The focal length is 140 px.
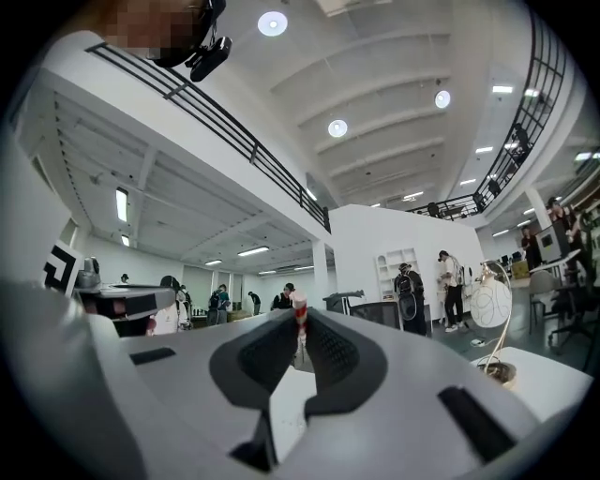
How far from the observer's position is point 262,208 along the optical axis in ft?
6.993

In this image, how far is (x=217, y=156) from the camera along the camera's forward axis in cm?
139.1

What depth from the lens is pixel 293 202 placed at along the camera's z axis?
282.6cm

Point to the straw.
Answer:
[300, 314]

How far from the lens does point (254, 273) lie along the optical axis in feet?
24.849

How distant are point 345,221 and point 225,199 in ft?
11.171

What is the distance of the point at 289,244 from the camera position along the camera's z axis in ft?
14.661

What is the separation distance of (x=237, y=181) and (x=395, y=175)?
7.605 meters

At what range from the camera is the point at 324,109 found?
3576 millimetres

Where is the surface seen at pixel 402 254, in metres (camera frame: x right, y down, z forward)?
(2.515, 0.388, 3.122)

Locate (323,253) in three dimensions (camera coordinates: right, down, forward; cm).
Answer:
(52.9, 36.1, 348.4)

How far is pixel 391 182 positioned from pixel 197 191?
8.410 meters

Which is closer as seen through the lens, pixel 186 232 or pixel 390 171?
pixel 186 232

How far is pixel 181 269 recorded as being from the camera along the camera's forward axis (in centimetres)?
507.0

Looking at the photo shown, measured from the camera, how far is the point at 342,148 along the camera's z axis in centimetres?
520.6

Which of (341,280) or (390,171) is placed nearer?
(341,280)

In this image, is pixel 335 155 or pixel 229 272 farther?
pixel 229 272

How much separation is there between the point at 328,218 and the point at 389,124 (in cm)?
432.3
